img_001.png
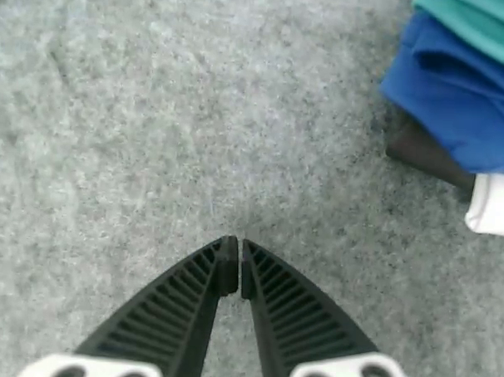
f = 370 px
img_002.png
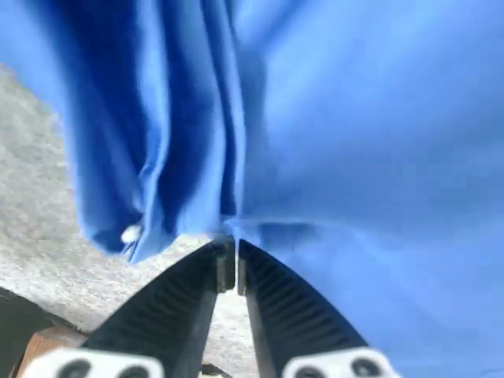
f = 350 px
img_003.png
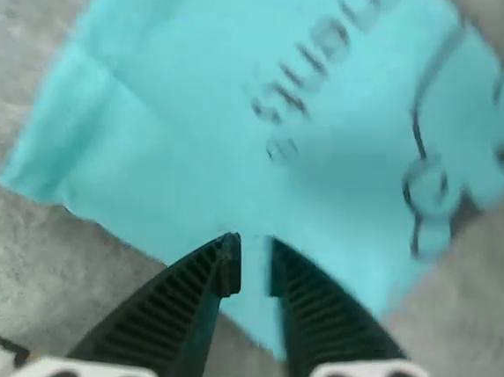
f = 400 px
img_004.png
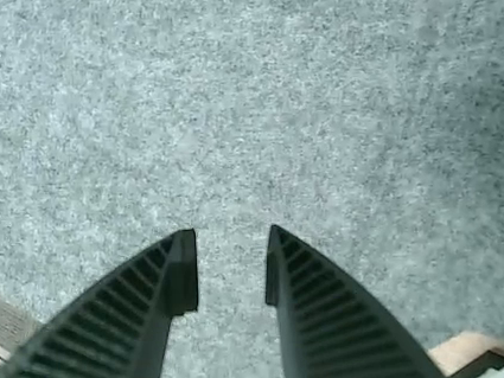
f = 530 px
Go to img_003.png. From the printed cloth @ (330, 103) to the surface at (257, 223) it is 0.059 m.
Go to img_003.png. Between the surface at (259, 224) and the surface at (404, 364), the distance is 0.101 m.
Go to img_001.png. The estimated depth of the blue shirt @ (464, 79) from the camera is 0.101 m.
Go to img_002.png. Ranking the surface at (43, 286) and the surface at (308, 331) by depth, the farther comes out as the surface at (43, 286).
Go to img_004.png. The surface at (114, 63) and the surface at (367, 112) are 0.133 m apart.
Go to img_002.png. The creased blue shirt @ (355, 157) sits 0.114 m from the camera.
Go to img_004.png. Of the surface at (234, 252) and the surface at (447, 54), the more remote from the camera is the surface at (234, 252).
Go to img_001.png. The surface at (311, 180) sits 0.140 m from the camera.
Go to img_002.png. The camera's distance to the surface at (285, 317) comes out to 0.092 m.
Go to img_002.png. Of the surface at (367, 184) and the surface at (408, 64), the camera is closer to the surface at (408, 64).
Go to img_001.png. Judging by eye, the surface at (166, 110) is 0.143 m from the camera.
